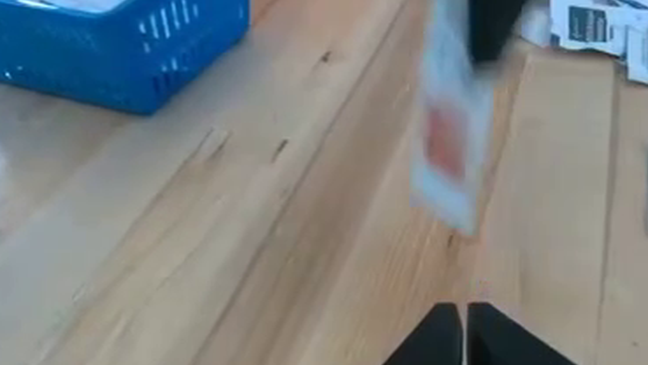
What's the range from the camera to pixel (613, 218)? No need to be exact.
The range from the camera to pixel (613, 218) is 197 mm.

In this picture, how far from the camera is pixel (589, 127)? No need to be exact.
The camera sees pixel (589, 127) at a depth of 238 mm.

Where along the depth axis is pixel (415, 360), counting from the camera? No need to be exact.
In camera coordinates, pixel (415, 360) has a depth of 76 mm.

Next: pixel (645, 274) or pixel (346, 151), which is closer to the camera?
When pixel (645, 274) and pixel (346, 151) are compared by distance to the camera, the closer is pixel (645, 274).

How far off is pixel (262, 100) from whoever took this picture? No need to be exact.
Pixel (262, 100) appears at a camera distance of 286 mm.

Depth to pixel (641, 271), please. No need to be exact.
From where the picture was taken, pixel (641, 271) is about 177 mm away.

Please give distance of pixel (415, 360) from pixel (613, 218). No need to be exact.
Between pixel (415, 360) and pixel (613, 218), the distance is 154 mm.

